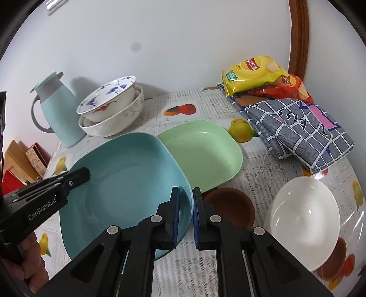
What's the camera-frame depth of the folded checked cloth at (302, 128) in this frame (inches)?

around 8.6 inches

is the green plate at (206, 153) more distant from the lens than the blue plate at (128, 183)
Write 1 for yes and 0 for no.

1

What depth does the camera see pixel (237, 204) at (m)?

around 0.167 metres

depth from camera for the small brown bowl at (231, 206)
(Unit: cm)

around 16.9 centimetres

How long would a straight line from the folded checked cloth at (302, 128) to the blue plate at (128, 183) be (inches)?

around 13.1 inches

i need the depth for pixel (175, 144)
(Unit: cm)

around 27.0 centimetres

